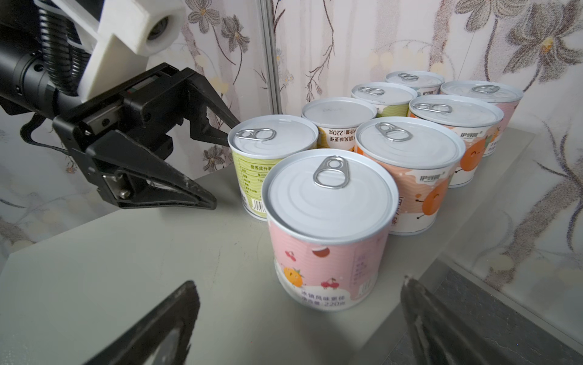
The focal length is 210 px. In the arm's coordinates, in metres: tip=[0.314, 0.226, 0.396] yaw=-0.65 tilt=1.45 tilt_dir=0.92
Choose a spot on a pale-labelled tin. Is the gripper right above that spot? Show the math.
Pale-labelled tin: pixel (420, 150)
Spot straight below the gripper: (300, 332)
Offset right in the picture ≈ 0.089 m
Offset up in the picture ≈ 0.081 m
Picture right, in the arm's axes = (cos(yaw), sin(yaw)) = (cos(-0.65), sin(-0.65)) = (0.796, -0.605)
Picture up, in the arm's axes = (-sin(yaw), cos(yaw)) = (0.605, 0.796)
Move = offset right × picture right + offset up × picture up = 0.089 × (0.796, -0.605) + 0.081 × (0.605, 0.796) = (0.120, 0.011) m
New position = tip + move = (0.314, 0.226) + (0.120, 0.011) = (0.434, 0.237) m
Length of the move = √(0.120² + 0.011²) = 0.121 m
Lined up (within 0.02 m)? 0.121 ≥ 0.02, so no
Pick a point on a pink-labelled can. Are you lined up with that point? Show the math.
Pink-labelled can: pixel (329, 193)
Spot straight below the gripper: (300, 332)
Offset right in the picture ≈ 0.019 m
Offset up in the picture ≈ 0.041 m
Picture right, in the arm's axes = (cos(yaw), sin(yaw)) = (cos(-0.65), sin(-0.65)) = (0.796, -0.605)
Picture up, in the arm's axes = (-sin(yaw), cos(yaw)) = (0.605, 0.796)
Move = offset right × picture right + offset up × picture up = 0.019 × (0.796, -0.605) + 0.041 × (0.605, 0.796) = (0.040, 0.021) m
New position = tip + move = (0.314, 0.226) + (0.040, 0.021) = (0.354, 0.247) m
Length of the move = √(0.040² + 0.021²) = 0.045 m
Lined up (within 0.02 m)? 0.045 ≥ 0.02, so no
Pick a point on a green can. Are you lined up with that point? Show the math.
Green can: pixel (266, 138)
Spot straight below the gripper: (300, 332)
Offset right in the picture ≈ -0.024 m
Offset up in the picture ≈ 0.110 m
Picture right, in the arm's axes = (cos(yaw), sin(yaw)) = (cos(-0.65), sin(-0.65)) = (0.796, -0.605)
Picture up, in the arm's axes = (-sin(yaw), cos(yaw)) = (0.605, 0.796)
Move = offset right × picture right + offset up × picture up = -0.024 × (0.796, -0.605) + 0.110 × (0.605, 0.796) = (0.047, 0.102) m
New position = tip + move = (0.314, 0.226) + (0.047, 0.102) = (0.361, 0.328) m
Length of the move = √(0.047² + 0.102²) = 0.112 m
Lined up (within 0.02 m)? 0.112 ≥ 0.02, so no
